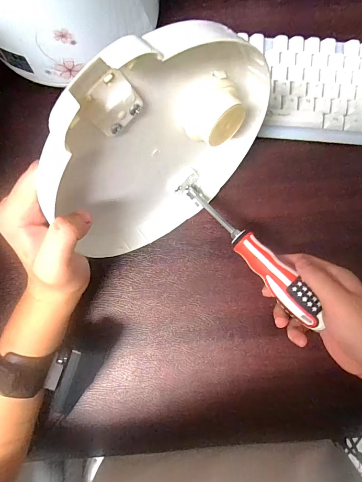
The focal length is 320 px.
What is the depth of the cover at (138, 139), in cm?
26.0
